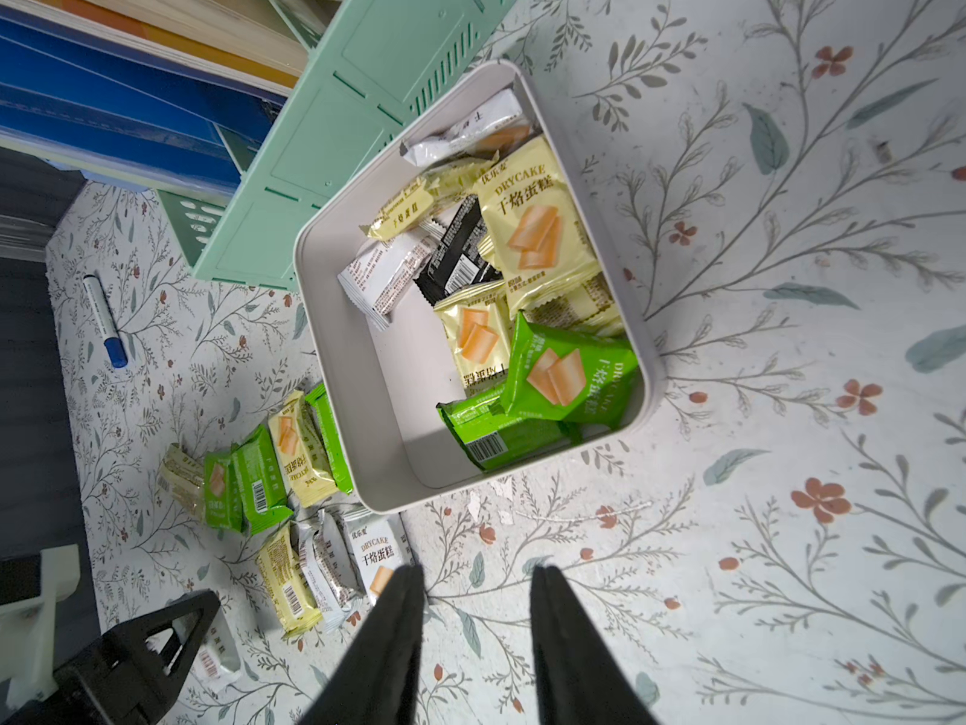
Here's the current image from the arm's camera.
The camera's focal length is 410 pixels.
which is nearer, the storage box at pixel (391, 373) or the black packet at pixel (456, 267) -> The black packet is in front.
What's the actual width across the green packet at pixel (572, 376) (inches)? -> I'd say 1.7 in.
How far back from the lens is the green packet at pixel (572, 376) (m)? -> I'd say 0.204 m.
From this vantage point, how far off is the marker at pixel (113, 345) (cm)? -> Roughly 53.7 cm from the viewpoint.
